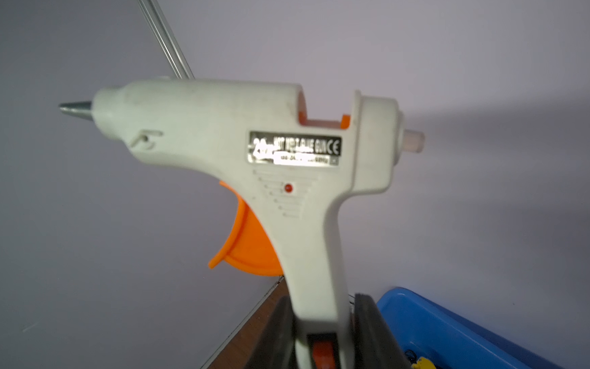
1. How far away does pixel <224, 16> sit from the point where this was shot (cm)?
41.8 cm
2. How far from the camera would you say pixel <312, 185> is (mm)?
60 mm
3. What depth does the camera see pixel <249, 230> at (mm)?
93 mm
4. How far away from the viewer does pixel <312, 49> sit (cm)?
32.6 cm
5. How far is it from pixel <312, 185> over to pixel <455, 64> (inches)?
9.7 in
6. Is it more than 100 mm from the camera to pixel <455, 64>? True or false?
true
